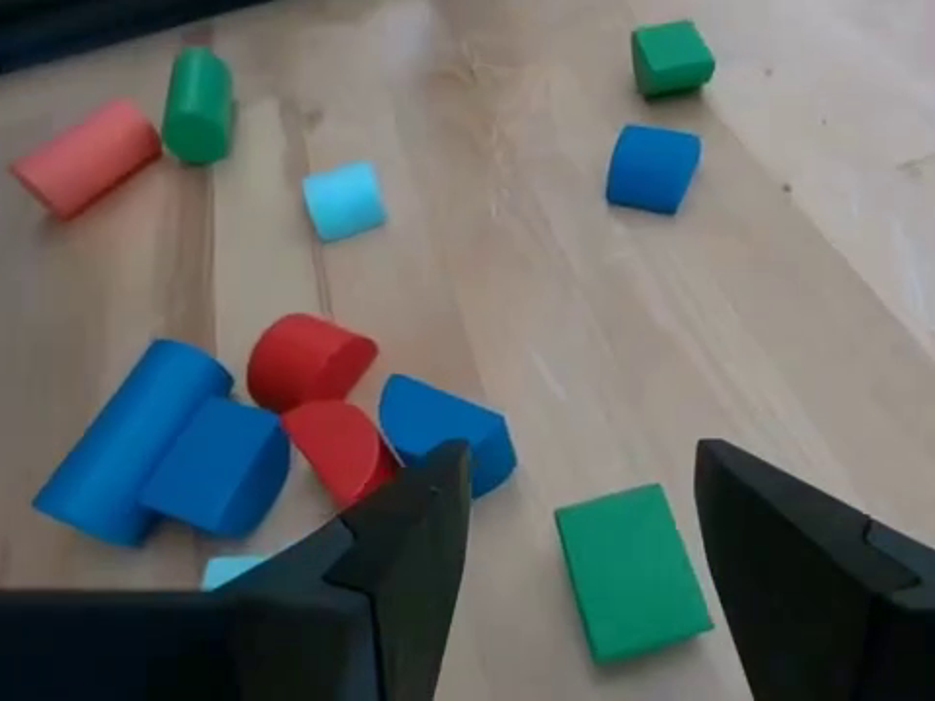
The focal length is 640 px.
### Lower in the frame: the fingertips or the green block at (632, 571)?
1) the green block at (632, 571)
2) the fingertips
1

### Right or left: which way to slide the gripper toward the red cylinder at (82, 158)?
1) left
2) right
1

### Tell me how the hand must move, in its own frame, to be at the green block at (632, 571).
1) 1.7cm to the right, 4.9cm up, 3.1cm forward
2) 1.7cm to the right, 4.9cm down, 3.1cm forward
2

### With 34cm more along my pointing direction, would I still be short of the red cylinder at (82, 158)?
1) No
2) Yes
1

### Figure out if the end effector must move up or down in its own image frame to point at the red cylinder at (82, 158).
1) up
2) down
1

